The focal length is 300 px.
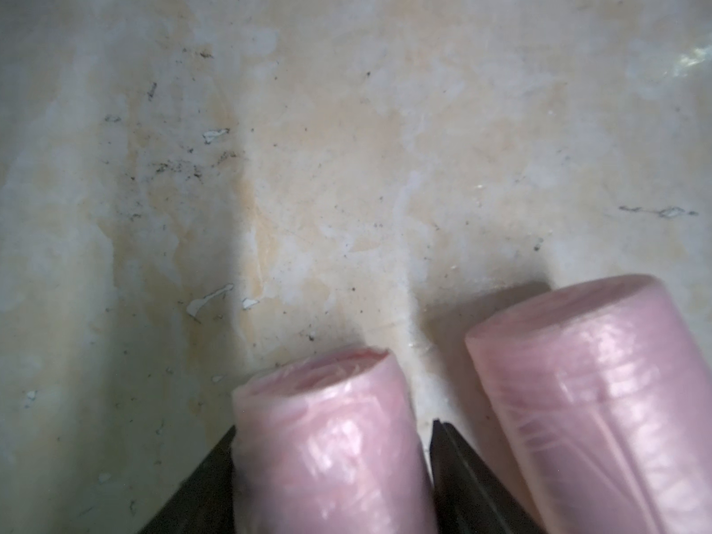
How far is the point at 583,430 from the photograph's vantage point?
0.237ft

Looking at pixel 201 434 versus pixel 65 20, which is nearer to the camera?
pixel 201 434

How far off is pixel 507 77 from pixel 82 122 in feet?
0.621

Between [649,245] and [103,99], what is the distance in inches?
9.37

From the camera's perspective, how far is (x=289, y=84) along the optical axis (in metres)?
0.131

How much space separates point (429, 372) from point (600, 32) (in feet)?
0.489

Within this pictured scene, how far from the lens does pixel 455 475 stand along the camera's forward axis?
7.2cm

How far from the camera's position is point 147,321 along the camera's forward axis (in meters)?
0.122

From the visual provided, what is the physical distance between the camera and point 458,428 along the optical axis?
0.111 metres

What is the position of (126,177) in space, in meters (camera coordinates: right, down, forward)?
(-0.102, -0.037, 0.130)

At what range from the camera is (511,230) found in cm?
12.0

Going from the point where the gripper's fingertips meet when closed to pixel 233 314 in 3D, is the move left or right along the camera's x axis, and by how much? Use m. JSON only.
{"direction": "left", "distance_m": 0.047}

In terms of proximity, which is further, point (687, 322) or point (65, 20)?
point (65, 20)

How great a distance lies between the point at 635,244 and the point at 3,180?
0.271m

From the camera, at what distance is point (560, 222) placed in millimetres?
119

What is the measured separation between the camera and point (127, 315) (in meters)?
0.123

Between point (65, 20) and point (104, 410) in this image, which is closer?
point (104, 410)

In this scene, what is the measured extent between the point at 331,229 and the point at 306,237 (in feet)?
0.036

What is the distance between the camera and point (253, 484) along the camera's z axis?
6.7 centimetres

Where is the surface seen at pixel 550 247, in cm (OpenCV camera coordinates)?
(7.5, -0.7, 11.9)

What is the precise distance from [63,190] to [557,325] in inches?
7.70

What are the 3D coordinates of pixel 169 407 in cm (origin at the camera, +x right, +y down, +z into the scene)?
(-7.6, 5.3, 11.8)

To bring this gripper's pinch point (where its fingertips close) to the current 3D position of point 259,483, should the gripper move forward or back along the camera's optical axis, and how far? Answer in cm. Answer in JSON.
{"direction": "back", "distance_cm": 2.9}

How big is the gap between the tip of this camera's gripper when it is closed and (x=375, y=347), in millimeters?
32

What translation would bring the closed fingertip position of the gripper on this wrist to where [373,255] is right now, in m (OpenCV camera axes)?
(0.010, -0.055, 0.026)
